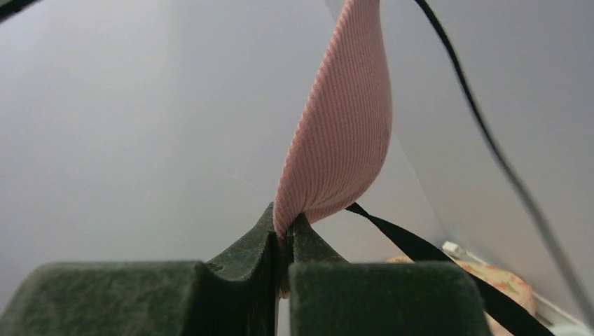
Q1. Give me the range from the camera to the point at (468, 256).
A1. about 71.9 centimetres

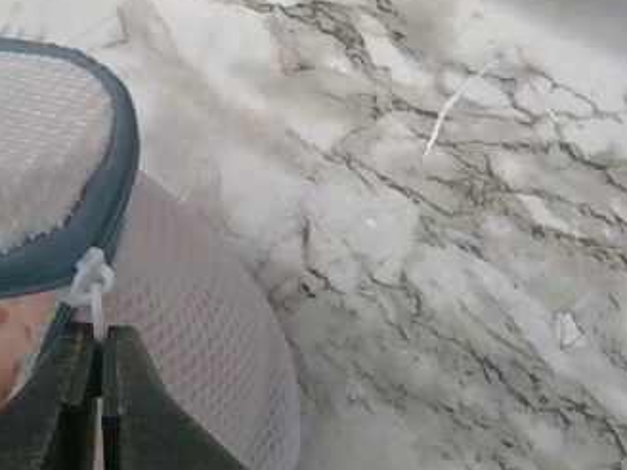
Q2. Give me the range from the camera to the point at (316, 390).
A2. about 29.1 centimetres

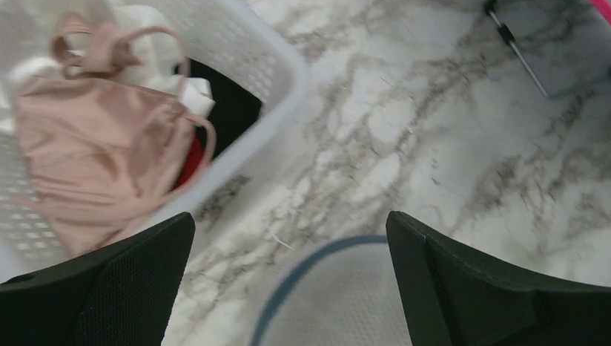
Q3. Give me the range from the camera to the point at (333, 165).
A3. about 35.1 centimetres

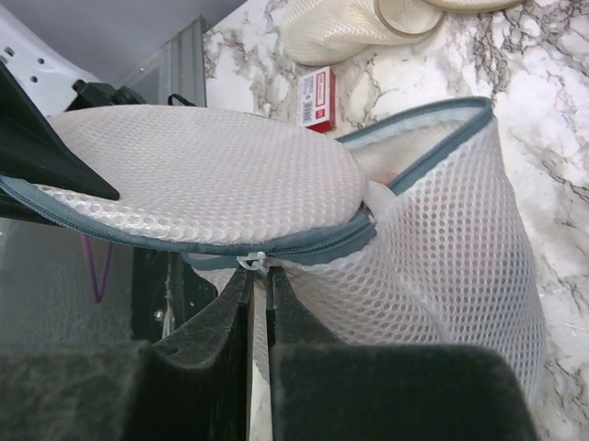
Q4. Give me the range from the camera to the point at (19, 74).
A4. about 36.0 centimetres

